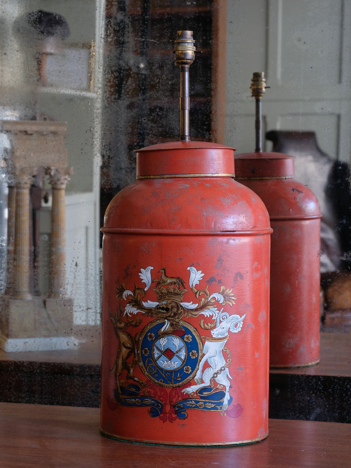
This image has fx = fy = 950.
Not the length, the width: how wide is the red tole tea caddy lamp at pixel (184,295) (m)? 0.23
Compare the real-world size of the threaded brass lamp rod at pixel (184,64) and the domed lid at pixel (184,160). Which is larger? threaded brass lamp rod
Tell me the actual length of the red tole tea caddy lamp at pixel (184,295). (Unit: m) 0.58
